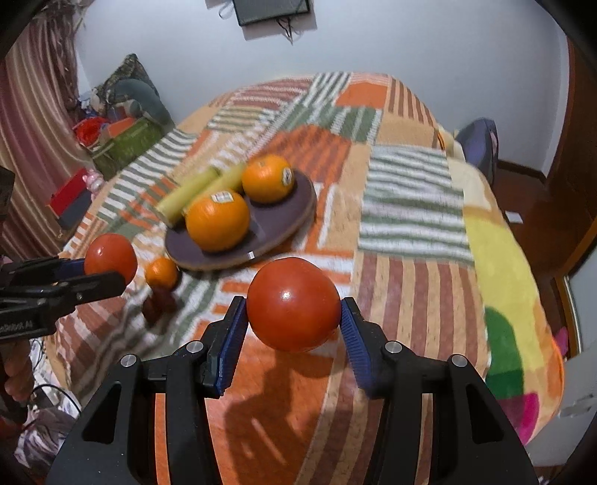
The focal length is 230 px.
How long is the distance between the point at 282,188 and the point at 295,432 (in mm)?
237

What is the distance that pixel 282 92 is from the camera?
0.52 m

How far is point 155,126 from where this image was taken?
1313mm

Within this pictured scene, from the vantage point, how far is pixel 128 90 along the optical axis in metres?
1.00

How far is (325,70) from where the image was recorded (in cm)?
101.5

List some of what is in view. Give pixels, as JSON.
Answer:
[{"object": "dark bag", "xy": [481, 142]}]

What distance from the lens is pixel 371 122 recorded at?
0.39m

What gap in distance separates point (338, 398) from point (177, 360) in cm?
11.4

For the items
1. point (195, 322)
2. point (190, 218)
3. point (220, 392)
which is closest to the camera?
point (220, 392)

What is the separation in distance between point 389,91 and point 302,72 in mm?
849

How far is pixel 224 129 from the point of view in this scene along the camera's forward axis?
48.2cm

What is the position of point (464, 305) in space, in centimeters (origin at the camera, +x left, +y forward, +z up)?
(-14.5, 14.9, -4.9)

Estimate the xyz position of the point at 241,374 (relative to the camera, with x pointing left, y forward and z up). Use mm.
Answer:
(37, 148, -93)

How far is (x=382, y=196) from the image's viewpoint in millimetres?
241

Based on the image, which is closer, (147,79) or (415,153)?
(415,153)

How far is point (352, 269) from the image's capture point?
0.19 m

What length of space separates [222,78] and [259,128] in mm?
1140

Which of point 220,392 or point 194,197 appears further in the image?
point 194,197
